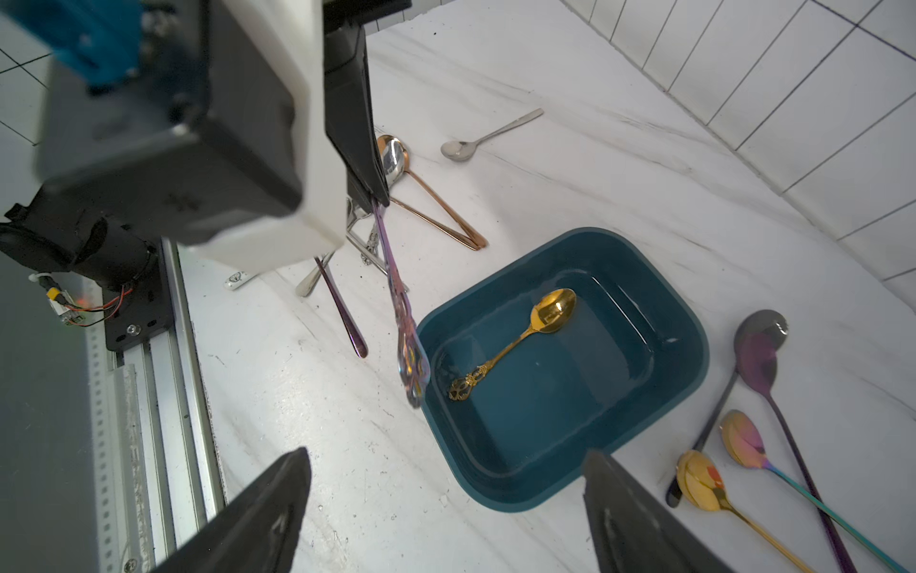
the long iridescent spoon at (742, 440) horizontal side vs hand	right
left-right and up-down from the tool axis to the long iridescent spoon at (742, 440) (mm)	right: 262, down: 152
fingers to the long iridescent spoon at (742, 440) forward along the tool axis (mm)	136
